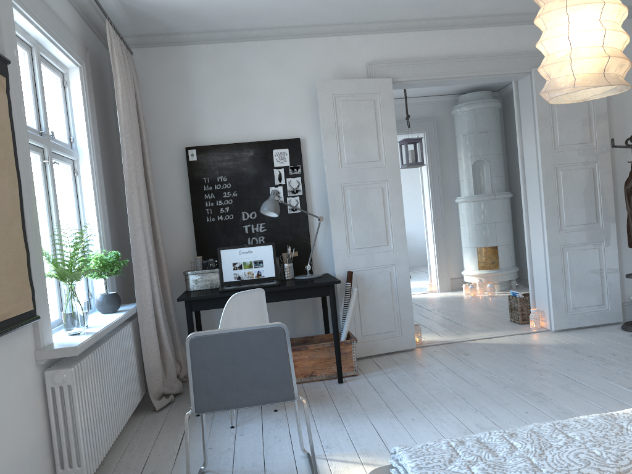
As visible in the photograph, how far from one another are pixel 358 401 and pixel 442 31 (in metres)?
3.23

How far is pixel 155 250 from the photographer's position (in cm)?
423

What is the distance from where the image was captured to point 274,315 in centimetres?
467

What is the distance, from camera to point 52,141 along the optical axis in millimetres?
3144

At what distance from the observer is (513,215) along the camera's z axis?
26.2 ft

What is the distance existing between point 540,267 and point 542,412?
223cm

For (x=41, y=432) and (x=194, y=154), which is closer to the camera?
(x=41, y=432)

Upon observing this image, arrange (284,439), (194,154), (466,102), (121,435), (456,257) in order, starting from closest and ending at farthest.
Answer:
(284,439) → (121,435) → (194,154) → (466,102) → (456,257)

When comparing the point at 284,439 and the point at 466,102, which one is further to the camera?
the point at 466,102

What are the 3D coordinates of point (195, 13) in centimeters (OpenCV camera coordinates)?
(-89, -173, 405)

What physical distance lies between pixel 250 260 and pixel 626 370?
2.76 m

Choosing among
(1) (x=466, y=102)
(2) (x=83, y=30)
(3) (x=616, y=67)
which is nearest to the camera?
(3) (x=616, y=67)

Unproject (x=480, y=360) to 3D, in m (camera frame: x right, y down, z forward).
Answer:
(1.28, 0.88, 4.26)

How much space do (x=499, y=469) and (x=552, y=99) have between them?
1681 mm

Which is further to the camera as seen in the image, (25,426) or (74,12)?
(74,12)

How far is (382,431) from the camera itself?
3051mm

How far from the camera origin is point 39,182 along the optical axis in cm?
301

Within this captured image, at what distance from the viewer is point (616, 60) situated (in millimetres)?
2037

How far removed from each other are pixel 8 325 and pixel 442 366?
3041mm

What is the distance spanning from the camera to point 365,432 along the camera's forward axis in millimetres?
3046

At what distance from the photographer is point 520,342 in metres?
4.68

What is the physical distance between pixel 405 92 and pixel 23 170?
4.65 meters

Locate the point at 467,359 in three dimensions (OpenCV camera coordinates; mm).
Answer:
(1194, 886, 4313)
